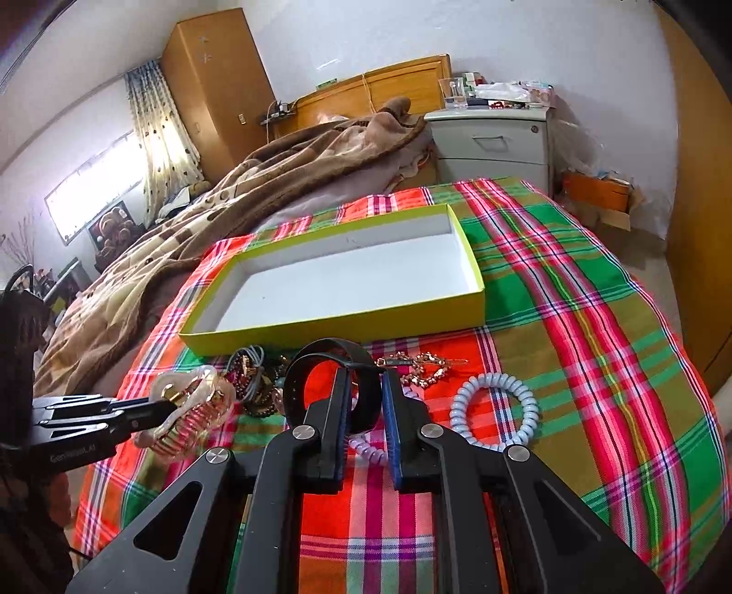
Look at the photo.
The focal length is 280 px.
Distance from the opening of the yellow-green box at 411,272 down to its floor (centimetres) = 3.0
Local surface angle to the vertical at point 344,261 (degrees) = 88
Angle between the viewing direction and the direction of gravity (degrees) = 51
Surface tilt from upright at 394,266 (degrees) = 90
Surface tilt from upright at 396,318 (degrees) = 0
